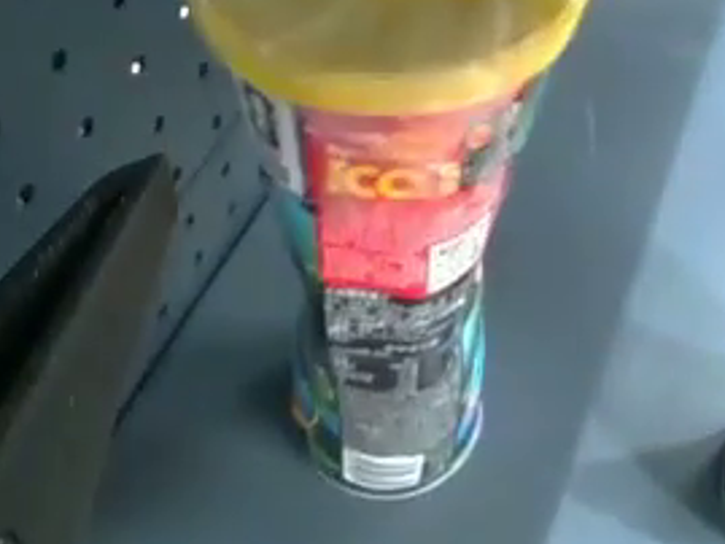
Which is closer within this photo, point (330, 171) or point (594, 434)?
point (330, 171)

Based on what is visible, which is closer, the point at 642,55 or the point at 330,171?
the point at 330,171

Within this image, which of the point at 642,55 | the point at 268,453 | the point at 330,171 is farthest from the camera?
the point at 642,55

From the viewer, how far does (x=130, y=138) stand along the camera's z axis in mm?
242

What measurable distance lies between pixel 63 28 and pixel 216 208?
11.6cm

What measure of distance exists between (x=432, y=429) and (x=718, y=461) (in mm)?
130

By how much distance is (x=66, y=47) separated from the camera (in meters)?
0.203

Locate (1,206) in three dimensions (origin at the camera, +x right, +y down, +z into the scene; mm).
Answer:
(-81, -15, 206)

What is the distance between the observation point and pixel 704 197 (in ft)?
1.243

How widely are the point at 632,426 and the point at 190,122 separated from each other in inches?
7.47

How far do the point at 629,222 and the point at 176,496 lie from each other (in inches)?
8.33

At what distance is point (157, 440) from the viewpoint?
1.018ft

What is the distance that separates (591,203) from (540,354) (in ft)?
0.260

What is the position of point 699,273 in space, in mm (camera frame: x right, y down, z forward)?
(141, 0, 358)

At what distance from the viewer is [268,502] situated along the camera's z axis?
0.989ft

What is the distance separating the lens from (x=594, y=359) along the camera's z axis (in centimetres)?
33.5

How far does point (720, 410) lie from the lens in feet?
1.066

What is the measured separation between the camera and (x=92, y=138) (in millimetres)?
227

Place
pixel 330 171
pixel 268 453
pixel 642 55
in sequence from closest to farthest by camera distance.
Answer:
pixel 330 171, pixel 268 453, pixel 642 55

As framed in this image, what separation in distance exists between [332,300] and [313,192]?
0.040m

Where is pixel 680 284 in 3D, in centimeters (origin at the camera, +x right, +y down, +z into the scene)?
(13.1, 0.5, 35.4)

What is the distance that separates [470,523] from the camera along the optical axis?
0.300 m

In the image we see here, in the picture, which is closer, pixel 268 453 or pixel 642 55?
pixel 268 453
